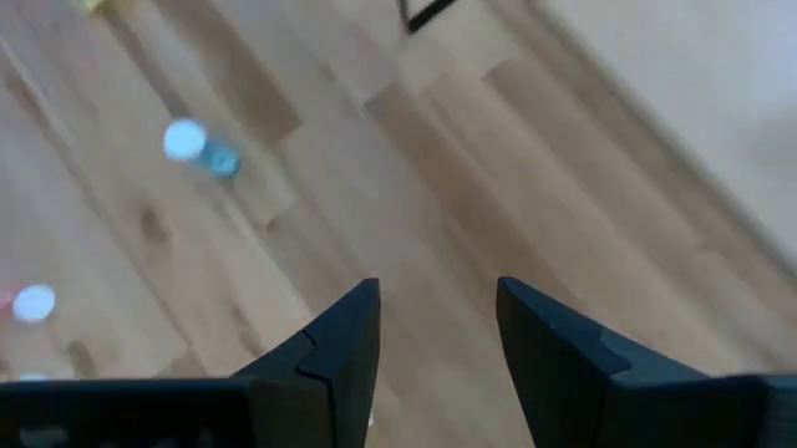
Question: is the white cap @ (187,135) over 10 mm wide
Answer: yes

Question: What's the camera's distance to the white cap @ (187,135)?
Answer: about 275 mm

